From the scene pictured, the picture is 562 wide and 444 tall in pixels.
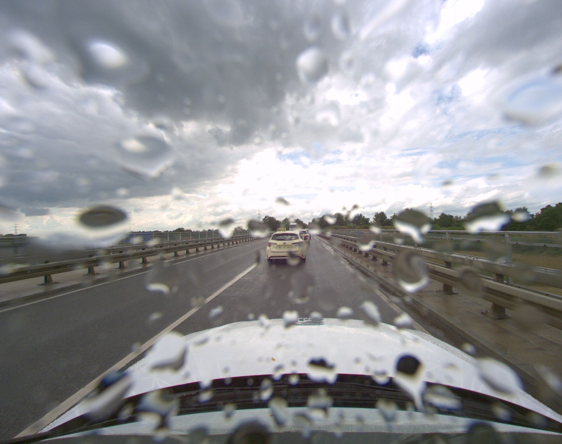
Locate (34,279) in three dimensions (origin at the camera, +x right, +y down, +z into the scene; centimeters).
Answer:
(-739, 174, 792)

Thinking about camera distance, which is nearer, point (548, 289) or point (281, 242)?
point (281, 242)

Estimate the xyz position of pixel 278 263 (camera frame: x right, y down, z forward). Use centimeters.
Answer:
(-5, 179, 1057)

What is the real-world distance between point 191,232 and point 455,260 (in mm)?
21774

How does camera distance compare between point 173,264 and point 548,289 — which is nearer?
point 173,264

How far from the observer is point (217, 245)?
76.1 ft

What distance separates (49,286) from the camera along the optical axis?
22.7ft

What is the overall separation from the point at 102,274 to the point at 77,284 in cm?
146

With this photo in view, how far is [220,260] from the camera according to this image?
40.7 feet

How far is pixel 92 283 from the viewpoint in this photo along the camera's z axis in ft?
24.3

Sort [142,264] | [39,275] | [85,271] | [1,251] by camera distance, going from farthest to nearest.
[1,251]
[142,264]
[85,271]
[39,275]

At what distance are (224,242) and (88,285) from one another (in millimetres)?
13533

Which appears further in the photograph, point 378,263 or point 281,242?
point 281,242

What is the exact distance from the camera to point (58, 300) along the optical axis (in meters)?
5.83

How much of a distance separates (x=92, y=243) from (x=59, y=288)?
4725 cm

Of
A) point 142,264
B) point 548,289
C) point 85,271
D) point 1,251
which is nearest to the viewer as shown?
point 85,271

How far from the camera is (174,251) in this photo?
1314 centimetres

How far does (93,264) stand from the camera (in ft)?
27.5

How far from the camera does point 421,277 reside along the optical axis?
6033 mm

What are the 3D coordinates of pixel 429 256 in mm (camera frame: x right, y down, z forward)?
(3472, 804, 5333)

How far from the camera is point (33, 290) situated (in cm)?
655

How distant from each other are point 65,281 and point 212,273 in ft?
13.1

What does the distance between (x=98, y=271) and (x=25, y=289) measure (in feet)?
9.03
